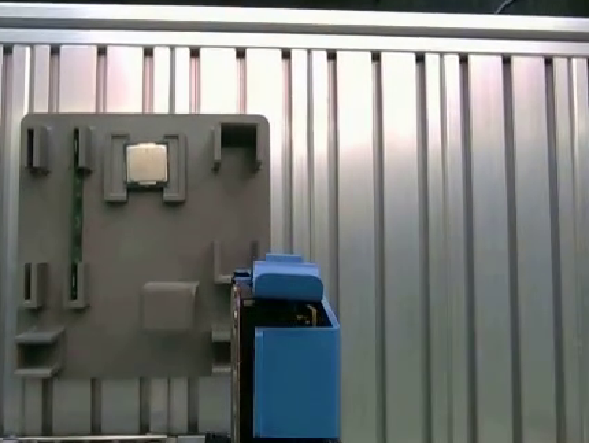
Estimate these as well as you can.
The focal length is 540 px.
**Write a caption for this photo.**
A grey fixture holding small computer parts sits on a ribbed surface beside a blue and black gripper.

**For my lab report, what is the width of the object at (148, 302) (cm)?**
20.1

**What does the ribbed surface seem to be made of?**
Metal, probably aluminium

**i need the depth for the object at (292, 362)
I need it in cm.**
12.5

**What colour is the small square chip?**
Silvery, slightly gold

